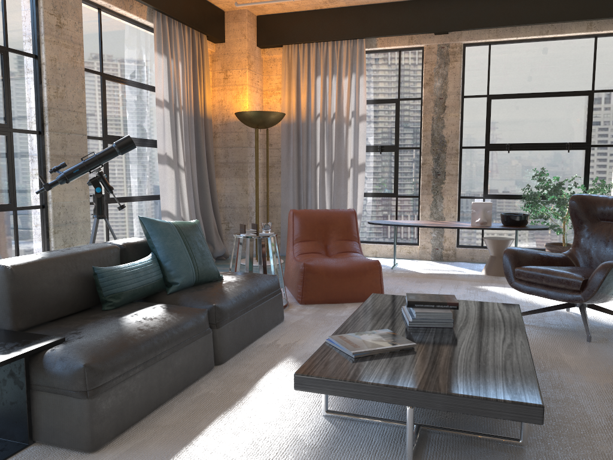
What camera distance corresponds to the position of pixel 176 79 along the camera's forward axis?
598cm

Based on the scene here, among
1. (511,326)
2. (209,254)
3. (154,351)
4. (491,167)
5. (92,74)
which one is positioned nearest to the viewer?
(154,351)

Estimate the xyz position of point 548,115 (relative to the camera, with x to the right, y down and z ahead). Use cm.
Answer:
(289, -136, 633)

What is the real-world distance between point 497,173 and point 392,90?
5.60 feet

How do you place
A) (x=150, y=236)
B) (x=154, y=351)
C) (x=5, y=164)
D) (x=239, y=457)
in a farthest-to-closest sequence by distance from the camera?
(x=5, y=164)
(x=150, y=236)
(x=154, y=351)
(x=239, y=457)

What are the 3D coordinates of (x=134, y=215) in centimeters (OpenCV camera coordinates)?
(-186, -16, 574)

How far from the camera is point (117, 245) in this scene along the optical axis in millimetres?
3172

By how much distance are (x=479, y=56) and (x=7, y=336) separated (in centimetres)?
601

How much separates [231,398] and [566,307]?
8.64ft

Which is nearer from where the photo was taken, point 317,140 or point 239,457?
point 239,457

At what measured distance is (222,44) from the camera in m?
6.96

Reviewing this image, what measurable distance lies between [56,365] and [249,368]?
112cm

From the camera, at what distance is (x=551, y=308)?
12.8 ft

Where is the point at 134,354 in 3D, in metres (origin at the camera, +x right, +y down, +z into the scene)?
(-0.75, 0.54, 2.31)

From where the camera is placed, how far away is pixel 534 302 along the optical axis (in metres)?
4.57

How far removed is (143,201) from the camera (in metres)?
5.89

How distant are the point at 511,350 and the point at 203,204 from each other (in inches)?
188

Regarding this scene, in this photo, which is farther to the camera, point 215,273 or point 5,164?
point 5,164

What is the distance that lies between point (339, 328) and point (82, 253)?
142 cm

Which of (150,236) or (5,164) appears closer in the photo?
(150,236)

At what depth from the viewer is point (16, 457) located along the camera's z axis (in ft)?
6.70

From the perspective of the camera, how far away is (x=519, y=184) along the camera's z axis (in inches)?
256

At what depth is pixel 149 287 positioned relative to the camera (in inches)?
120
